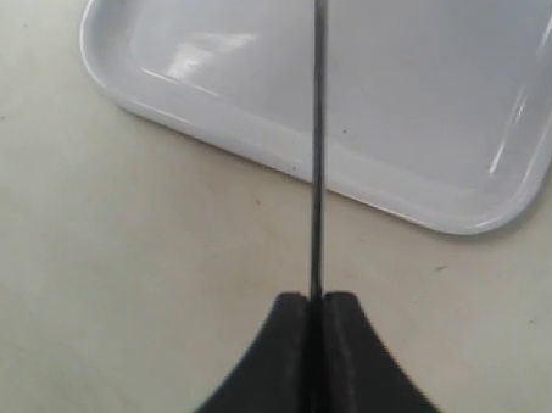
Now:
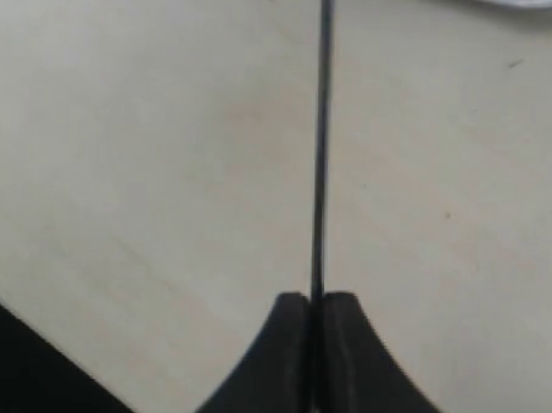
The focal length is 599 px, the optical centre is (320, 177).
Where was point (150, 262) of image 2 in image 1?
[144, 412]
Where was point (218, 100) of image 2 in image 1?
[210, 281]
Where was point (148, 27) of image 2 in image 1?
[158, 219]
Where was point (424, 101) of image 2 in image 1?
[372, 294]
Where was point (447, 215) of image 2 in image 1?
hidden
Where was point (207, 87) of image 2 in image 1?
[202, 270]
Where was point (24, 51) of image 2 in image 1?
[55, 231]
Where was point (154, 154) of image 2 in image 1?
[154, 321]
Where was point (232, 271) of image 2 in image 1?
out of view
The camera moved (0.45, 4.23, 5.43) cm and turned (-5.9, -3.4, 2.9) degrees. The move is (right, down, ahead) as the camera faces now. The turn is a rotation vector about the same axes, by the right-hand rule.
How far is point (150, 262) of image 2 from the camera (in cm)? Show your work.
Same point in image 1: (144, 412)
Lens distortion: small
With the camera's turn undone = (144, 412) rotated by (5.9, 3.4, -2.9) degrees = (197, 348)
Parallax in y = 348 - 262 = 86 px
Pixels from centre = 348 - 177 = 171 px
Depth = (focal length · move down - pixels from centre · move ahead) / parallax = (599 · 4.23 - 171 · 5.43) / 86 = (2533.77 - 928.53) / 86 = 1605.24 / 86 = 18.7 cm
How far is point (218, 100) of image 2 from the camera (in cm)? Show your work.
Same point in image 1: (210, 281)
Lens distortion: small
With the camera's turn undone = (210, 281) rotated by (5.9, 3.4, -2.9) degrees = (251, 222)
Parallax in y = 222 - 100 = 122 px
Pixels from centre = 222 - 177 = 45 px
Depth = (focal length · move down - pixels from centre · move ahead) / parallax = (599 · 4.23 - 45 · 5.43) / 122 = (2533.77 - 244.35) / 122 = 2289.42 / 122 = 18.8 cm
